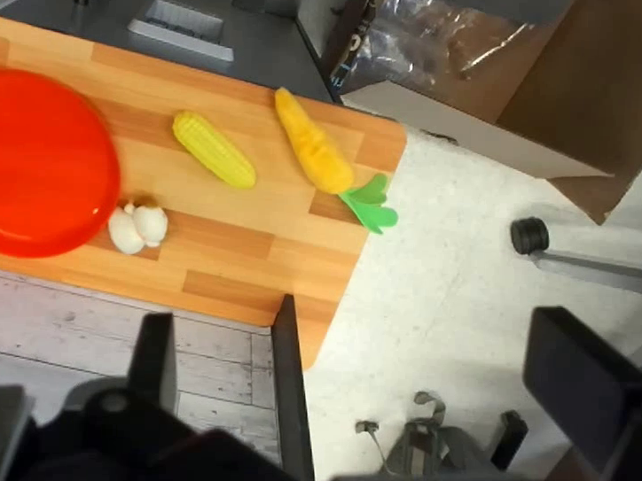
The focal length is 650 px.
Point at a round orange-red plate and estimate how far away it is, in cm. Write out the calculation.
Position in the image: (17, 161)
Edge pixels: (17, 69), (17, 257)
Size in the image = 257 - 69 = 188 px
True size ≈ 17.3 cm
Depth = focal length · true size / size in the image = 650 · 17.3 / 188 = 59.8 cm
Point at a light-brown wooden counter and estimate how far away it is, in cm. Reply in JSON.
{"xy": [245, 236], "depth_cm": 63.9}
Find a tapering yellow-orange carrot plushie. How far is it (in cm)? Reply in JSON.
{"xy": [312, 148], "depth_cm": 56.7}
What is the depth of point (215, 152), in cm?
56.7
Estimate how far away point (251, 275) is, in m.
0.66
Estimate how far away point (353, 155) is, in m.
0.59
